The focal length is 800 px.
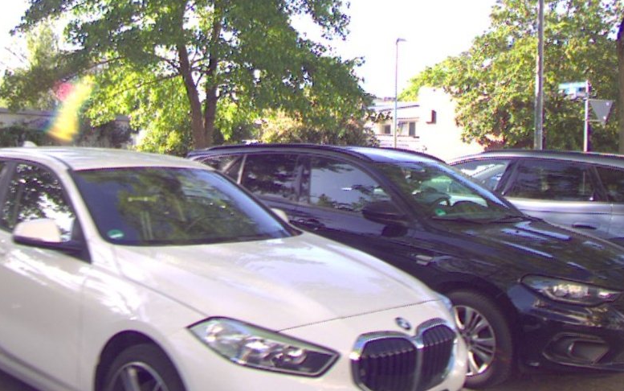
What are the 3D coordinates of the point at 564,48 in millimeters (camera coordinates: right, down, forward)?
(10531, -6070, 36065)

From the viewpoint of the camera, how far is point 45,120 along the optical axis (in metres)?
29.9

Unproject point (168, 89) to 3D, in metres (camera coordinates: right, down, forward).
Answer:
(-3.86, -2.72, 20.97)

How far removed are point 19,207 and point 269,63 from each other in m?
11.9

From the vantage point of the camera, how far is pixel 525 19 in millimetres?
38295

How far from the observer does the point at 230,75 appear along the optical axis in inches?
647

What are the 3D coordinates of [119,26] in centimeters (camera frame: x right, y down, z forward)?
(-424, -357, 1703)

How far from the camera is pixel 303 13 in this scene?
20510mm

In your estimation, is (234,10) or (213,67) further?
(213,67)

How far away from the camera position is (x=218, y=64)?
19824 millimetres

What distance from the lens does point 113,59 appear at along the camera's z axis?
1705 cm

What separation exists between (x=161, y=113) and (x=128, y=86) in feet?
4.41

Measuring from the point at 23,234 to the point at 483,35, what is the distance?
37507 mm

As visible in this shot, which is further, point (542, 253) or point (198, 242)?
point (542, 253)

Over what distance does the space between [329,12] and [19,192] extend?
50.5ft

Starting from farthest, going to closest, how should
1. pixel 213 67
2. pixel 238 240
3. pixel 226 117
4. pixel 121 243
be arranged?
pixel 226 117 > pixel 213 67 > pixel 238 240 > pixel 121 243

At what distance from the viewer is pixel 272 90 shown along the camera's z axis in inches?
648

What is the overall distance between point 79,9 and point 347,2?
22.7ft

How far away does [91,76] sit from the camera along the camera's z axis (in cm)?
1827

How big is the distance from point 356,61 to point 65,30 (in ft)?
21.3

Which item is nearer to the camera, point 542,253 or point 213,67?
point 542,253

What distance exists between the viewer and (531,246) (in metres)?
5.46

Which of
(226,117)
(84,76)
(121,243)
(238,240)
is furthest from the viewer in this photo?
(226,117)
